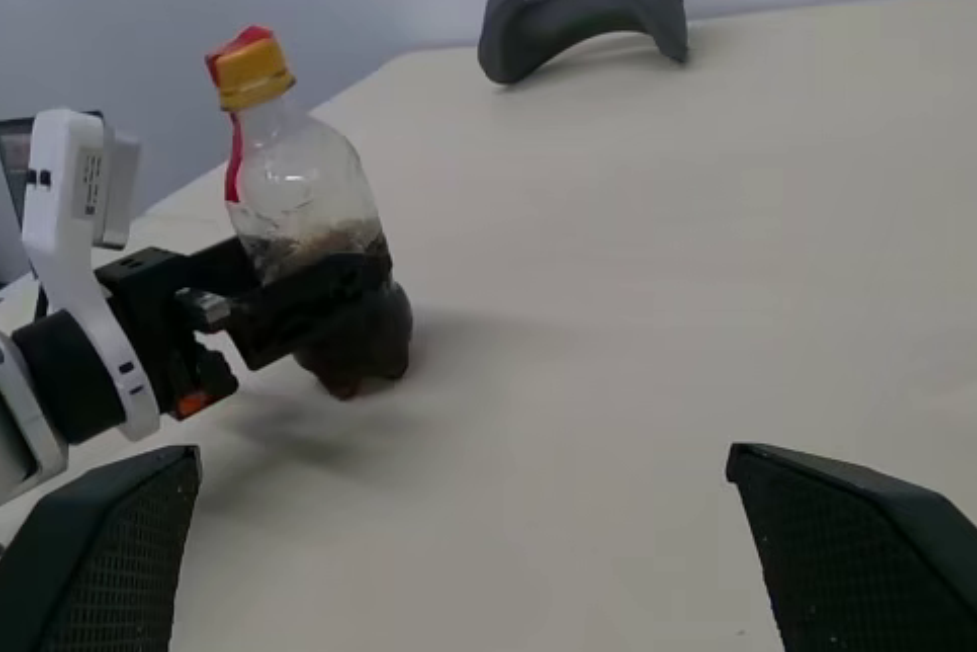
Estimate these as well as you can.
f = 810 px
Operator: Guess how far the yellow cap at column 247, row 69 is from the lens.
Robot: 30 cm
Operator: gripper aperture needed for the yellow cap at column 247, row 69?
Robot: 3 cm
